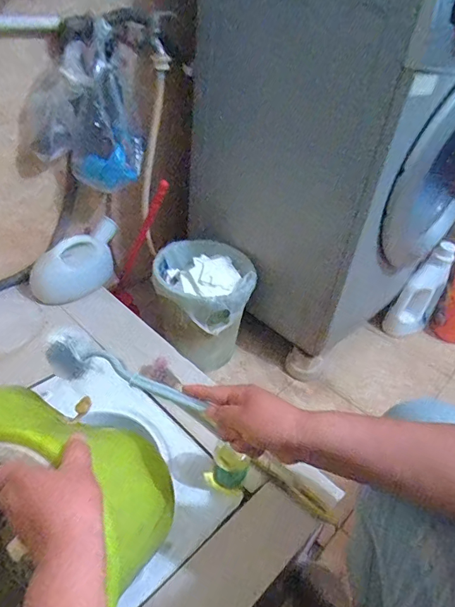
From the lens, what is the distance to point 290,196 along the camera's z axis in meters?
1.140

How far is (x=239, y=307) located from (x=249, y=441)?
23.11 inches

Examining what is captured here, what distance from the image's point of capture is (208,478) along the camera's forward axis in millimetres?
734

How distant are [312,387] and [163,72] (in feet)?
2.759

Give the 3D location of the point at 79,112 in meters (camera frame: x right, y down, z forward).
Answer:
(-0.310, -0.401, 0.907)

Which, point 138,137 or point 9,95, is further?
point 138,137

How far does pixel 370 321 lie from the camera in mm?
1359

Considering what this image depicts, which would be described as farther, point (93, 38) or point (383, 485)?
point (93, 38)

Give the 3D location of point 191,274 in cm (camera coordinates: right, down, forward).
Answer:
(-8.8, -7.2, 106.3)

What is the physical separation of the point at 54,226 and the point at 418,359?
1.093 metres

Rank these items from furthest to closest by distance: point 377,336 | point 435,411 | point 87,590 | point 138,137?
point 377,336
point 138,137
point 435,411
point 87,590

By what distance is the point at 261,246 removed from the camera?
3.954 ft

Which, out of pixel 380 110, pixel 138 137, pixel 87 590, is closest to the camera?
pixel 87 590

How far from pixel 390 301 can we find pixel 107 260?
82.0 centimetres

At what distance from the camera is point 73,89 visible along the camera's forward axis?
87.9 cm

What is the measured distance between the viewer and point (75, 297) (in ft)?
3.393

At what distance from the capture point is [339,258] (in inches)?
42.65

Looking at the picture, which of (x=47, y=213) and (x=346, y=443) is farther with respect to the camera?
(x=47, y=213)

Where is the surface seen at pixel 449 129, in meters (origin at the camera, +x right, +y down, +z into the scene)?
(0.534, -0.418, 1.038)

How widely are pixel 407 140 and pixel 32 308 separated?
3.022ft

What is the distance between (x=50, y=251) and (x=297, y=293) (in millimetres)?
648

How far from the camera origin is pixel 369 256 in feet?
3.855

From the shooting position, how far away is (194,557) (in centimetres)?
64.4
